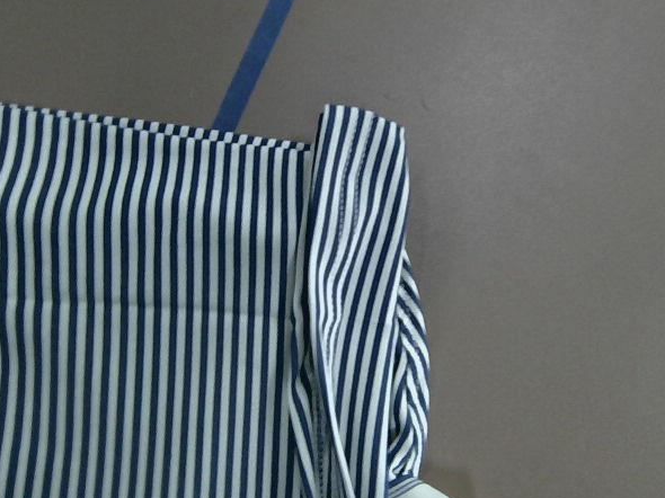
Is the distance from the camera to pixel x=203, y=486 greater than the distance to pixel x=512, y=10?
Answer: no
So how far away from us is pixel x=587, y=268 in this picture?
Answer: about 23.5 cm
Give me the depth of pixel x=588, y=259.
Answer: about 23.6 cm
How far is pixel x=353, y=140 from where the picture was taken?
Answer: about 21.7 cm
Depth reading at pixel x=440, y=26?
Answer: about 23.4 cm
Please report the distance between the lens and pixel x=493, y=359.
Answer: about 22.5 cm
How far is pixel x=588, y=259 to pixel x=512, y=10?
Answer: about 12.0 cm
